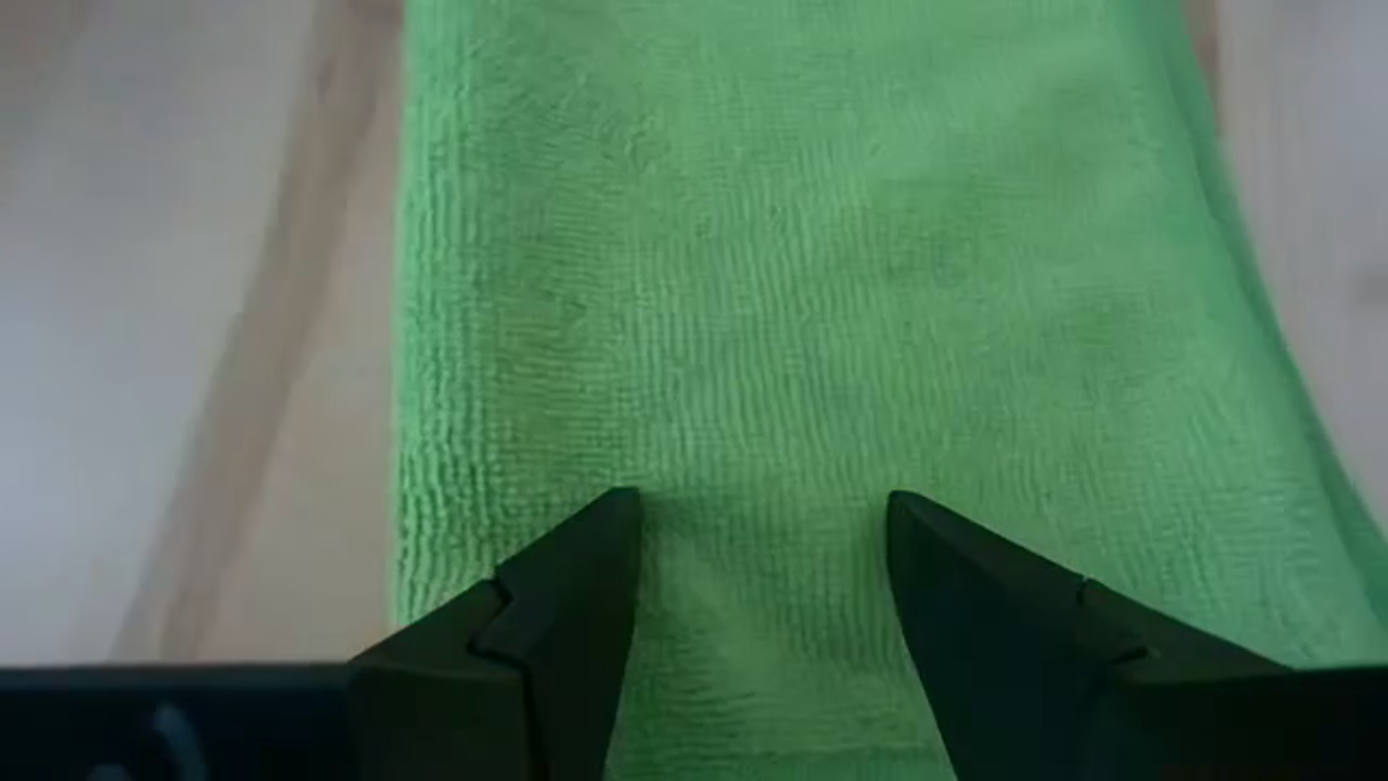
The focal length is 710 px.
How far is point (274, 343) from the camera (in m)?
0.12
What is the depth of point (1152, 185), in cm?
13.2
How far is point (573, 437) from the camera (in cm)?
11.4
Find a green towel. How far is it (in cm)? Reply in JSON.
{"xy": [827, 263], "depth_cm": 12.4}
